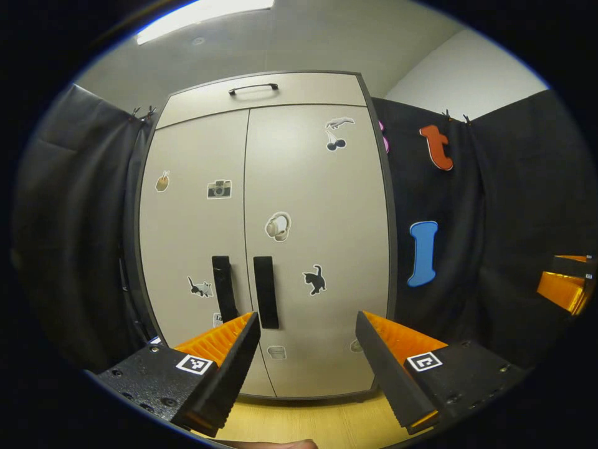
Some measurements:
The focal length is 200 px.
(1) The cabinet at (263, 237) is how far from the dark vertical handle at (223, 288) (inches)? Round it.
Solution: About 5 in
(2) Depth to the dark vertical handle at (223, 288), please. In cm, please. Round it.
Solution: About 33 cm
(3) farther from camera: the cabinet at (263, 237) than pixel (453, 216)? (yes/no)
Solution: No
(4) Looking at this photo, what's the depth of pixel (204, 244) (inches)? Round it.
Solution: About 14 in
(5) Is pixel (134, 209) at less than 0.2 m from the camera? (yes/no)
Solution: No
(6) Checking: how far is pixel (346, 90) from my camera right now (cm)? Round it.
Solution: About 37 cm
